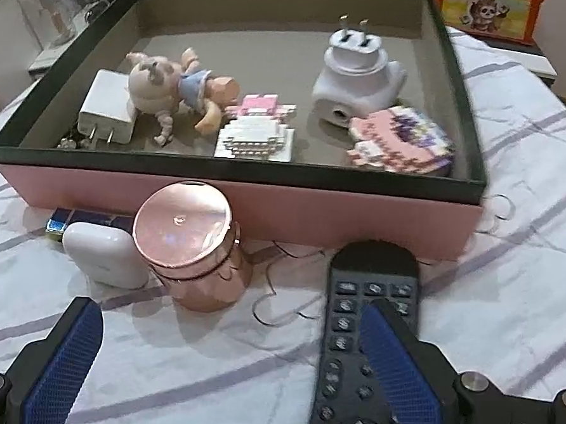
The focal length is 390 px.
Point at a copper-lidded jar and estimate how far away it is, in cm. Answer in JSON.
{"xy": [185, 229], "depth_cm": 16.7}
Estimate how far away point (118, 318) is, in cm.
19.9
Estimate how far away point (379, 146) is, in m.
0.199
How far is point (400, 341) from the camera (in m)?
0.087
